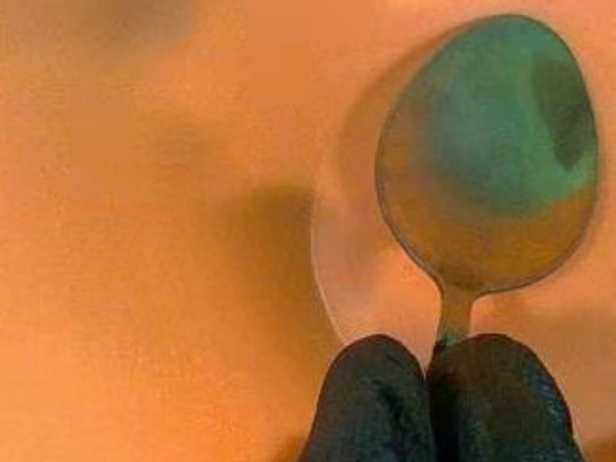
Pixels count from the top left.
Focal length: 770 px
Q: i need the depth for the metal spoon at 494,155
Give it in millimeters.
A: 134
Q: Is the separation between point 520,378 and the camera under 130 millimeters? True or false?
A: True
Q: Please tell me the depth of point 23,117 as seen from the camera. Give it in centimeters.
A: 11.2
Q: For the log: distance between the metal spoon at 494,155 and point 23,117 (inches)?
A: 3.0
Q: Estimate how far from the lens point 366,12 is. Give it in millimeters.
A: 147
